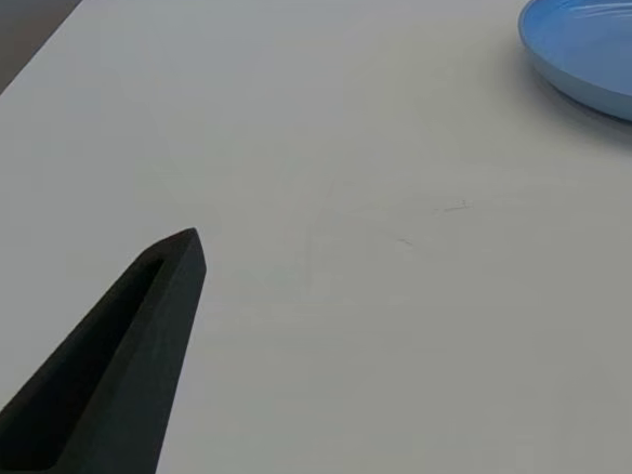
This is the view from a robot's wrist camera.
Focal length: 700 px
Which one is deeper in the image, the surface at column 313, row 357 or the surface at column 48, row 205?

the surface at column 48, row 205

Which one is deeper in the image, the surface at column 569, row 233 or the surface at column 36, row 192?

the surface at column 36, row 192

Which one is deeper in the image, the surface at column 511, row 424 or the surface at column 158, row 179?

the surface at column 158, row 179

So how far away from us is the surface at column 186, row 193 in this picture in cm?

36.7 cm

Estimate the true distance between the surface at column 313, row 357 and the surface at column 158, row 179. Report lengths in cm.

15.7 cm

